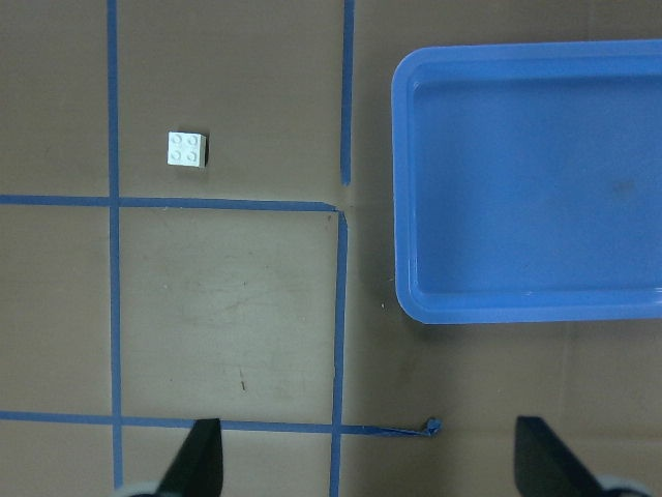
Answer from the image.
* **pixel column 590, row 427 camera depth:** 51.1 centimetres
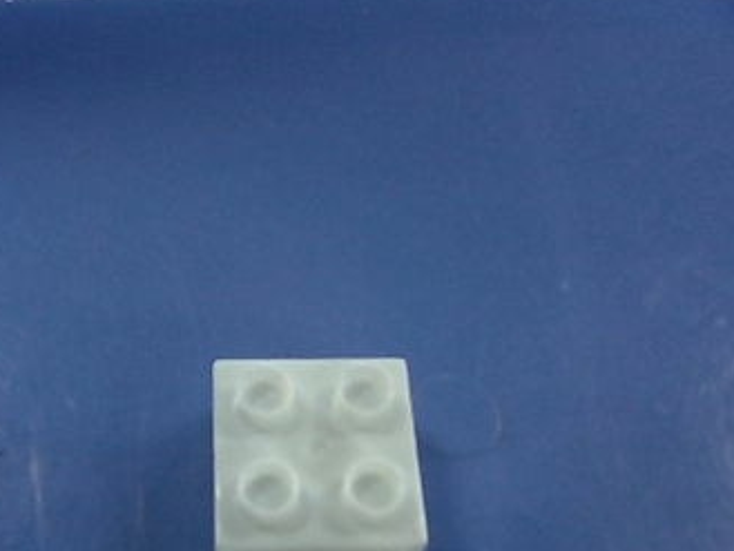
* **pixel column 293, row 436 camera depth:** 16.3 centimetres
